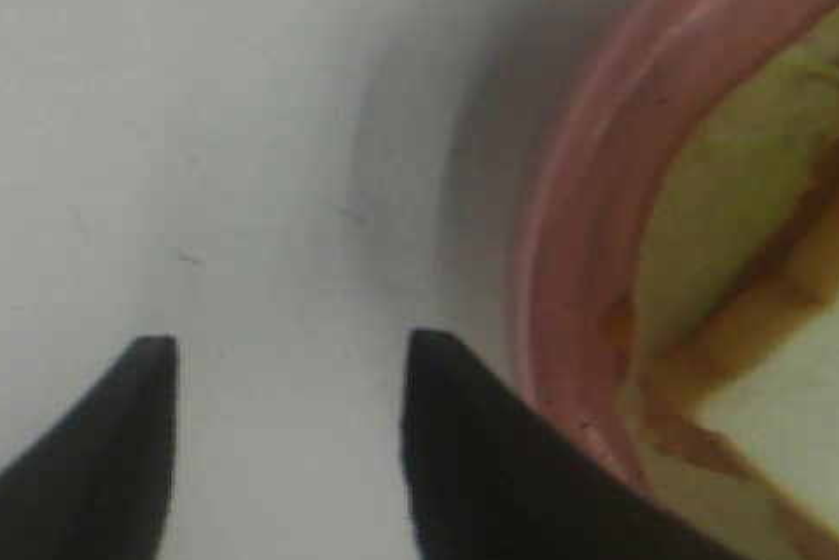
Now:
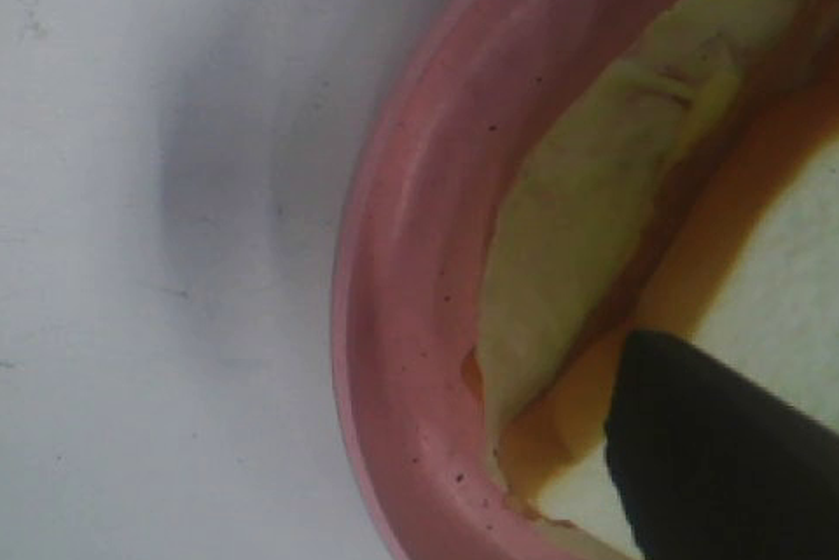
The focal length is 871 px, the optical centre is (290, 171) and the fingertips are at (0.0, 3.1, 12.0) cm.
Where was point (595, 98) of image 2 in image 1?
[766, 80]
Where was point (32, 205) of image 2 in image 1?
[244, 117]
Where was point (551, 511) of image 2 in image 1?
[705, 421]
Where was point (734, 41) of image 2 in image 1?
out of view
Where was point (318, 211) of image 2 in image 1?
[492, 158]
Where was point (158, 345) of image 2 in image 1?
[329, 264]
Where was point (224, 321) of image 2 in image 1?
[390, 249]
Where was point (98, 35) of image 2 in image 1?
out of view
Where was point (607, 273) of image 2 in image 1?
[762, 232]
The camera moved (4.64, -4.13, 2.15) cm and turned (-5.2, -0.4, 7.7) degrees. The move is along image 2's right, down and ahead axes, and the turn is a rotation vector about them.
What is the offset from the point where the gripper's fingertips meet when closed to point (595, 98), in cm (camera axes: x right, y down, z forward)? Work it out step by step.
In image 1: (766, 80)
Lens distortion: small
With the camera's turn undone = (766, 80) rotated by (5.2, 0.4, -7.7) degrees = (760, -66)
Parallax in x = 760 - 595 = 165 px
Pixels from centre = 760 - 290 = 470 px
Depth = (focal length × move right - pixels from centre × move ahead) / parallax = (871 × 4.64 - 470 × 2.15) / 165 = (4041.44 - 1010.5) / 165 = 3030.94 / 165 = 18.4 cm
Right of the camera = (x - centre x) × depth / focal length = (595 - 290) × 18.4 / 871 = 6.4 cm
Down from the camera = (y - centre y) × depth / focal length = (98 - 171) × 18.4 / 871 = -1.5 cm
From the fingertips = (right, down, depth) - fingertips = (6.4, -1.5, 18.4) - (0.0, 3.1, 12.0) = (6.4, -4.6, 6.4) cm
Between the fingers? no
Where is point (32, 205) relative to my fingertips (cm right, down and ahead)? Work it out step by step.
In image 1: (244, 117)
Lens distortion: small
With the camera's turn undone = (244, 117) rotated by (5.2, 0.4, -7.7) degrees = (237, 44)
Parallax in x = 237 - 32 = 205 px
Pixels from centre = 237 - 290 = -53 px
Depth = (focal length × move right - pixels from centre × move ahead) / parallax = (871 × 4.64 - (-53) × 2.15) / 205 = (4041.44 - (-113.95)) / 205 = 4155.39 / 205 = 20.3 cm
Right of the camera = (x - centre x) × depth / focal length = (32 - 290) × 20.3 / 871 = -6.0 cm
Down from the camera = (y - centre y) × depth / focal length = (205 - 171) × 20.3 / 871 = 0.8 cm
From the fingertips = (right, down, depth) - fingertips = (-6.0, 0.8, 20.3) - (0.0, 3.1, 12.0) = (-6.0, -2.3, 8.3) cm
Between the fingers? no
